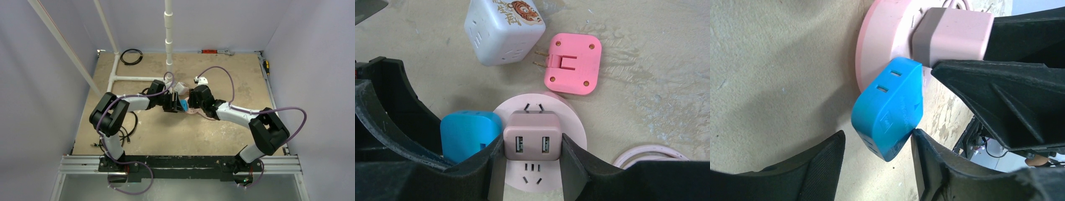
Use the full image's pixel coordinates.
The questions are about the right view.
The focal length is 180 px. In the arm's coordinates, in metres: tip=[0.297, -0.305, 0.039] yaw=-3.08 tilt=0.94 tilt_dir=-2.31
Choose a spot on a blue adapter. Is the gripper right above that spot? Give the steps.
Blue adapter: at (888, 111)
Spot straight below the gripper: (880, 131)
Error right in the image ≈ -0.029 m (measured parallel to the ground, though from here the point appears right of the landing spot)
Error up in the image ≈ 0.032 m
Image right, in the arm's axes = (cos(yaw), sin(yaw)) = (cos(-3.08), sin(-3.08)) = (-0.998, -0.062)
Image up, in the arm's axes = (-sin(yaw), cos(yaw)) = (0.062, -0.998)
Move = error right * image right + error up * image up = -0.029 * (-0.998, -0.062) + 0.032 * (0.062, -0.998) = (0.031, -0.030) m
New position = tip + move = (0.297, -0.305) + (0.031, -0.030) = (0.328, -0.335) m
Length of the move = sqrt(0.031^2 + (-0.030)^2) = 0.043 m
Lined up (within 0.02 m)? 0.043 >= 0.02, so no
